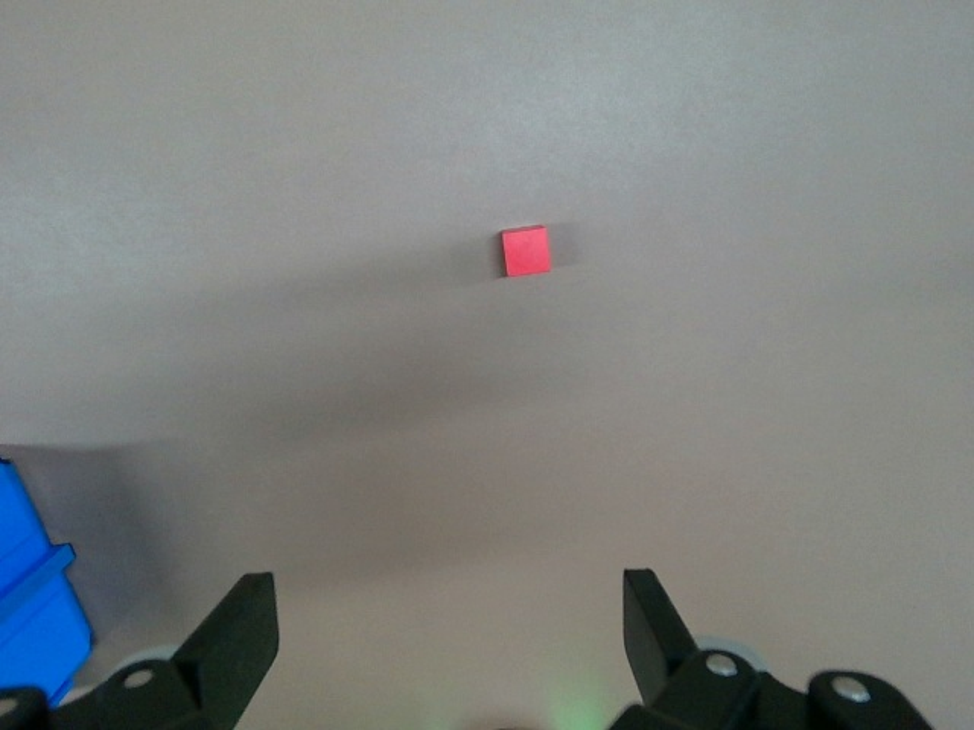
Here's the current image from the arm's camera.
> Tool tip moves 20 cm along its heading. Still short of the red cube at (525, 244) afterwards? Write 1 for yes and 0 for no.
1
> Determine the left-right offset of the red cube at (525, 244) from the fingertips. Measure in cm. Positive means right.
4.2
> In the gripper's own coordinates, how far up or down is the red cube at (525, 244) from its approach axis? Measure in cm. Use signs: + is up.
12.2
